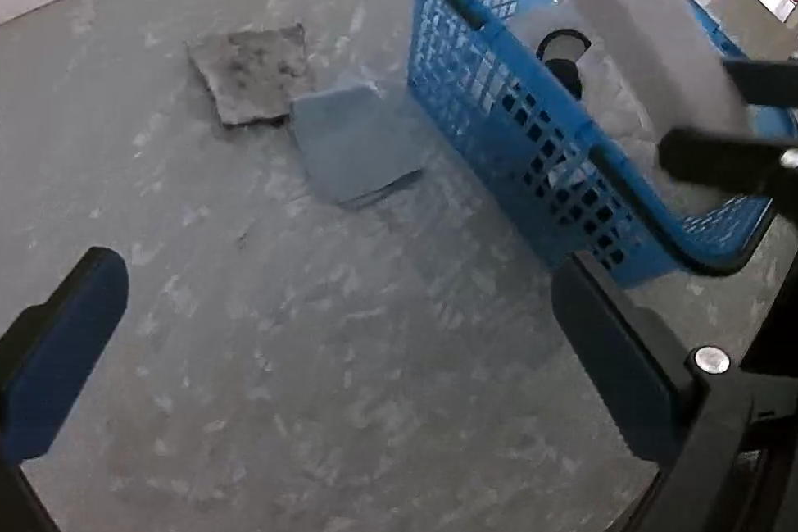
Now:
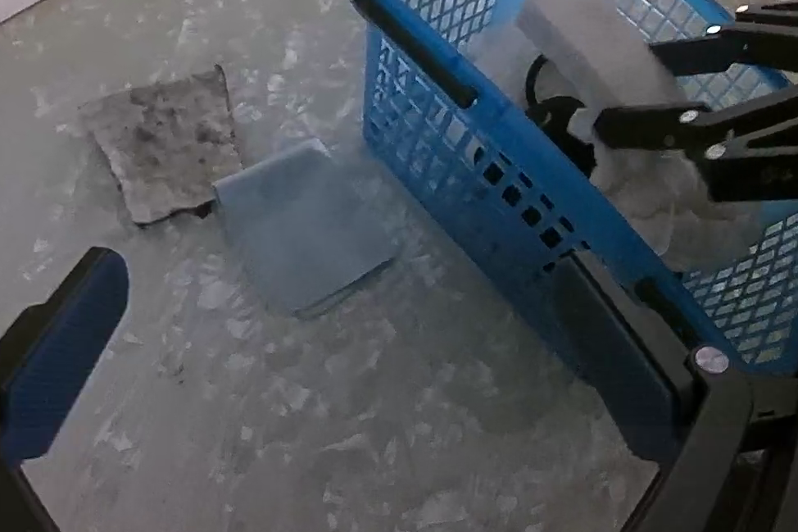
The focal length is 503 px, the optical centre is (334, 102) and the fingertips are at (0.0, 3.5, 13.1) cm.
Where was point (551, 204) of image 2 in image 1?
[549, 118]
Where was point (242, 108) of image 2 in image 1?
[314, 56]
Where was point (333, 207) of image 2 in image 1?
[379, 131]
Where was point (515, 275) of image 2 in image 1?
[519, 201]
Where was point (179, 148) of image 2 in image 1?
[263, 77]
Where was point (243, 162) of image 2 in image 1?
[313, 90]
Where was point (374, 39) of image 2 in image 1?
[420, 13]
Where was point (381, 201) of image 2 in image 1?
[417, 134]
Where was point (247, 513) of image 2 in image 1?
[274, 363]
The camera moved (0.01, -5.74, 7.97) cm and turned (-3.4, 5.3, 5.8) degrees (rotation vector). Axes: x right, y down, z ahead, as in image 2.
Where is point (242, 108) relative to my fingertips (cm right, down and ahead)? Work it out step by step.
In image 1: (314, 56)
Lens distortion: small
Corrected for the turn = (314, 56) rotated by (3.4, -5.3, -5.8) degrees = (261, 30)
Parallax in y = 30 − 108 = -78 px
Pixels from centre = 30 − 102 = -72 px
Depth = (focal length × move down − pixels from centre × move ahead) / parallax = (503 × (-5.74) − (-72) × 7.97) / (-78) = (-2887.22 − (-573.84)) / (-78) = -2313.38 / (-78) = 29.7 cm
Right of the camera = (x − centre x) × depth / focal length = (242 − 334) × 29.7 / 503 = -5.4 cm
Down from the camera = (y − centre y) × depth / focal length = (108 − 102) × 29.7 / 503 = 0.4 cm
From the fingertips = (right, down, depth) − fingertips = (-5.4, 0.4, 29.7) − (0.0, 3.5, 13.1) = (-5.4, -3.1, 16.6) cm
Between the fingers? no
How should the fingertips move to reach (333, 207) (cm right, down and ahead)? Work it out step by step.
In image 1: (379, 131)
Lens distortion: small
Corrected for the turn = (379, 131) rotated by (3.4, -5.3, -5.8) degrees = (334, 99)
Parallax in y = 99 − 207 = -108 px
Pixels from centre = 99 − 102 = -3 px
Depth = (focal length × move down − pixels from centre × move ahead) / parallax = (503 × (-5.74) − (-3) × 7.97) / (-108) = (-2887.22 − (-23.91)) / (-108) = -2863.31 / (-108) = 26.5 cm
Right of the camera ≈ 0.0 cm
Down from the camera ≈ 5.7 cm
From the fingertips = (right, down, depth) − fingertips = (0.0, 5.7, 26.5) − (0.0, 3.5, 13.1) = (0.0, 2.2, 13.4) cm
Between the fingers? no
